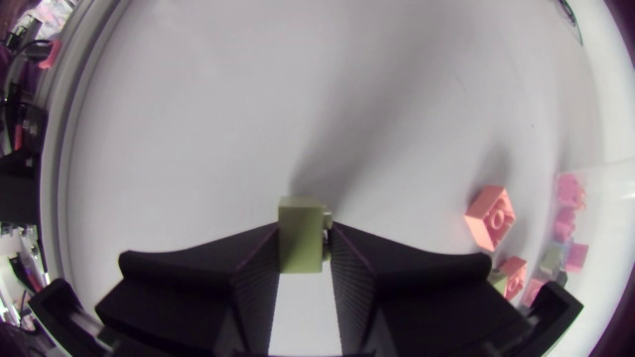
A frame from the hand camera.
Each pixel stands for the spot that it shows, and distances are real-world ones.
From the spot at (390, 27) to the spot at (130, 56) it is 206 millimeters.
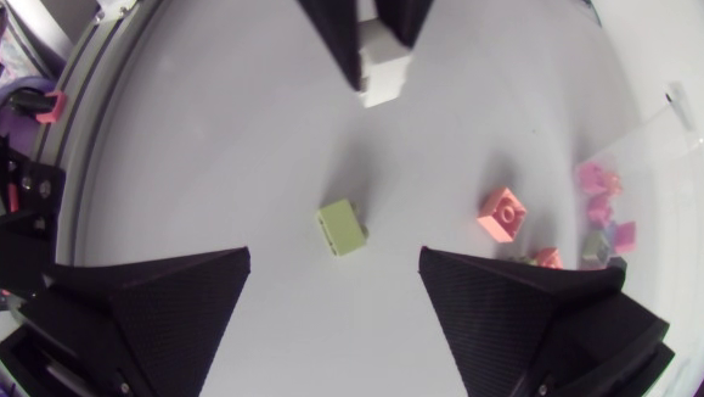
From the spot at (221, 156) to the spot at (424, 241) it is 166 millimeters.
